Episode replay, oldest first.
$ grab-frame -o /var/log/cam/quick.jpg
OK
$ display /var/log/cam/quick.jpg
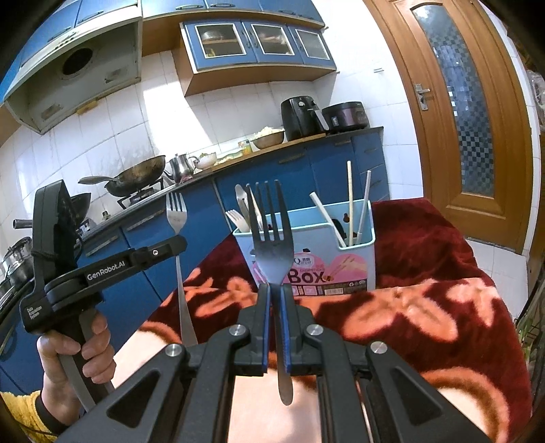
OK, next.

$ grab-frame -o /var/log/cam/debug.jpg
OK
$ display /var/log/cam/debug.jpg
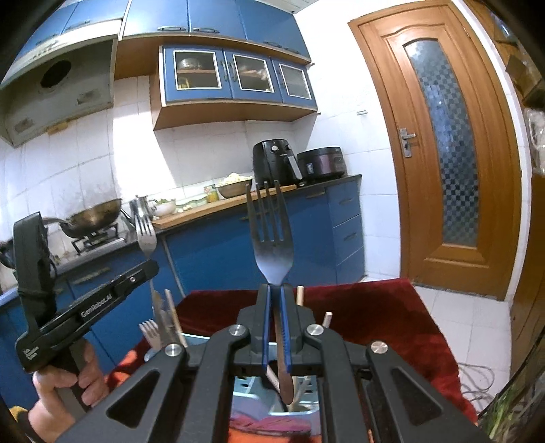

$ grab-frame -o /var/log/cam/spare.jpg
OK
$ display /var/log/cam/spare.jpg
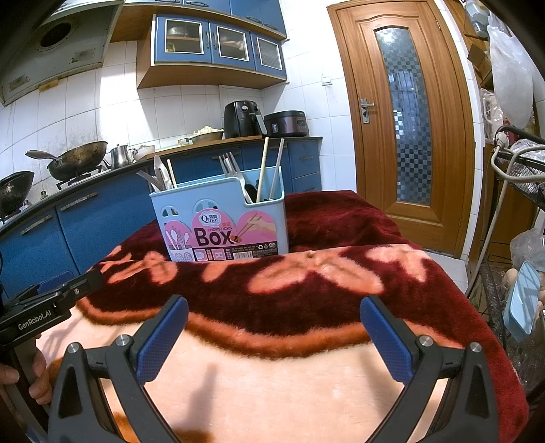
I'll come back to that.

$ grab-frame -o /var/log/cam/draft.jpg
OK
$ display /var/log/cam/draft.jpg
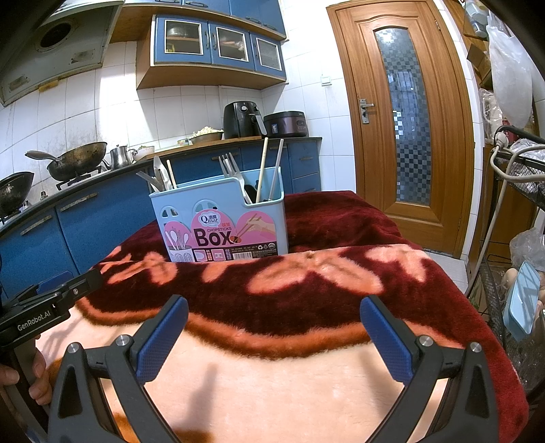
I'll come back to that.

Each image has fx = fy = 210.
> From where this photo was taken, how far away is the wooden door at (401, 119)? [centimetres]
Approx. 100 cm.
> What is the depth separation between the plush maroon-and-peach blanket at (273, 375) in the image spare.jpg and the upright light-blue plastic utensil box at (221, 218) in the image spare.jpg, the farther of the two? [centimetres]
Approx. 14 cm.
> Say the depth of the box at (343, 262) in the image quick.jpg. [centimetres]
Approx. 25 cm.
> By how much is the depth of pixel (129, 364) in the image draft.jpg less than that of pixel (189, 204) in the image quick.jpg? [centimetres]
65 cm.
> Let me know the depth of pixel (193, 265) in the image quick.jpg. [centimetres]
Approx. 75 cm.
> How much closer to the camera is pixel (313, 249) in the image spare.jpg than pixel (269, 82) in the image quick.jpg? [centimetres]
93 cm.
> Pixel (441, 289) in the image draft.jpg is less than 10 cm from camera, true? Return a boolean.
False
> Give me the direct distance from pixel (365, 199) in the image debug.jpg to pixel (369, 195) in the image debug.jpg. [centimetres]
Approx. 5 cm.
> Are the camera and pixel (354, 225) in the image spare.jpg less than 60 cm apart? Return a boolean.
True
